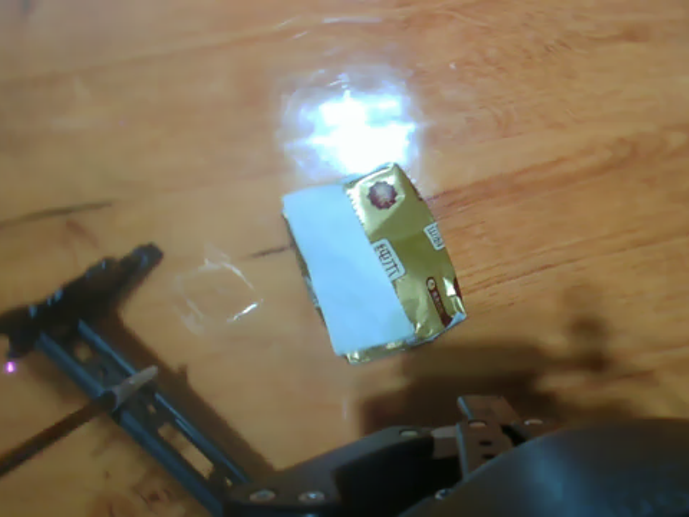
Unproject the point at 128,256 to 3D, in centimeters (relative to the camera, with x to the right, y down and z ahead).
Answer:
(-15.1, -0.1, 46.4)

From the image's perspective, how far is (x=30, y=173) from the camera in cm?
50.3

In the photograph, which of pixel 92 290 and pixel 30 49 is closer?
pixel 92 290

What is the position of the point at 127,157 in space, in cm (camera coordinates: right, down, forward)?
(-16.3, -7.6, 49.7)

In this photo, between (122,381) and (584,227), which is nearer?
(122,381)

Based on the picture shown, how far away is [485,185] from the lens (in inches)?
18.93

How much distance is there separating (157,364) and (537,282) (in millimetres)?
296

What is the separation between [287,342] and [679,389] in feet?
0.981

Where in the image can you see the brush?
(49, 438)

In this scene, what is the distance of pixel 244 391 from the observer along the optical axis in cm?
50.2

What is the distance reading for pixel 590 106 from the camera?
18.63 inches

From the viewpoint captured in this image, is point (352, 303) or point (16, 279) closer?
point (352, 303)

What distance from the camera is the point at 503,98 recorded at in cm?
47.6

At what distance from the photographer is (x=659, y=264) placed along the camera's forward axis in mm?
477

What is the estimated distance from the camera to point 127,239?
19.72 inches

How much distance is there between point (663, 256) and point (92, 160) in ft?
1.424

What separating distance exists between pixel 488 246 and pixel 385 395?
5.44 inches

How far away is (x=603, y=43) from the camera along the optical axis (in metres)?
0.470
